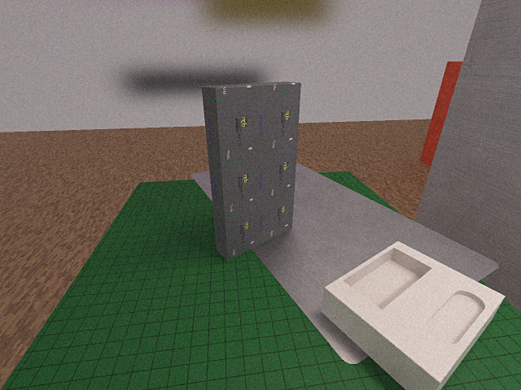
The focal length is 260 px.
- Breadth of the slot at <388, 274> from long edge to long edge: 5 cm
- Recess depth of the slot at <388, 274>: 2 cm
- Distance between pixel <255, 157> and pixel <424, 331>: 27 cm
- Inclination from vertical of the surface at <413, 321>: 90 deg
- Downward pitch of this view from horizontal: 27 deg
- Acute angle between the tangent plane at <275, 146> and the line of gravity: 0 deg
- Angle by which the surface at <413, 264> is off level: 90 deg
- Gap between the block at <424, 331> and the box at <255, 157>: 15 cm
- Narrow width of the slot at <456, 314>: 3 cm
